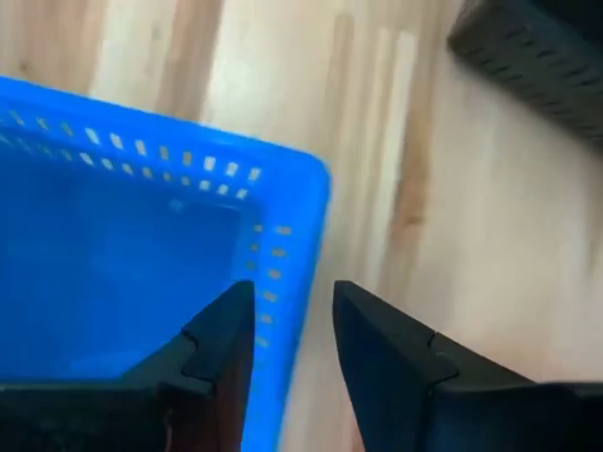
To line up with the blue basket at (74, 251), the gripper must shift left.
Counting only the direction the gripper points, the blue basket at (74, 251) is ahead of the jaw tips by 51mm.
